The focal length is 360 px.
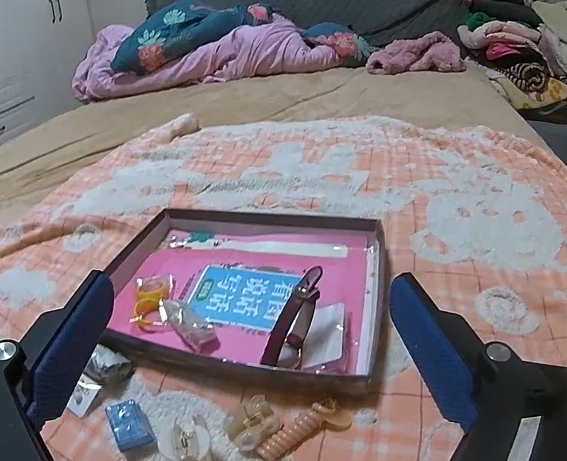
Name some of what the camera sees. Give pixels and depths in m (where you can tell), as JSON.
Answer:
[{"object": "crumpled purple quilt", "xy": [208, 52], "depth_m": 1.463}, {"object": "maroon-strapped watch", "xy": [295, 314], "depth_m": 0.297}, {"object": "bagged clip", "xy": [192, 454], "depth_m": 0.223}, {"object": "small clear bag", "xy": [191, 323]}, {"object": "blue booklet", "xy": [240, 296], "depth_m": 0.389}, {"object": "shallow cardboard box", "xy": [271, 216], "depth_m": 0.472}]

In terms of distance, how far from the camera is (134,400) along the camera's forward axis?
0.890ft

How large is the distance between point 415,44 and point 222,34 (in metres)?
0.908

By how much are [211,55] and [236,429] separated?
1571 mm

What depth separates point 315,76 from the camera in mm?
1415

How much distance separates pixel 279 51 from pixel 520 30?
114.9 cm

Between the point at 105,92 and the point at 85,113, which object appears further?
the point at 105,92

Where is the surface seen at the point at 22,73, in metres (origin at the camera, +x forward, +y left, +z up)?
(1.873, 1.873, 1.072)

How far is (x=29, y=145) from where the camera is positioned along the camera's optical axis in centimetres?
105.6

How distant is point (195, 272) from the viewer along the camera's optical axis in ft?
1.408

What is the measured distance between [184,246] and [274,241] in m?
0.125

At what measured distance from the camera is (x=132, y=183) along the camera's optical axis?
0.676 m

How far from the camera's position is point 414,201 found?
20.65 inches

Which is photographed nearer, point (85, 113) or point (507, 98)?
point (507, 98)

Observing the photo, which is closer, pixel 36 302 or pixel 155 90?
pixel 36 302

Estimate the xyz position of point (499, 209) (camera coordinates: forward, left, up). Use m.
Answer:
(0.473, -0.329, 0.020)

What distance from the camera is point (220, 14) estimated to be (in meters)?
1.515

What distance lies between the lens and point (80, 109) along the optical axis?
1.464 metres
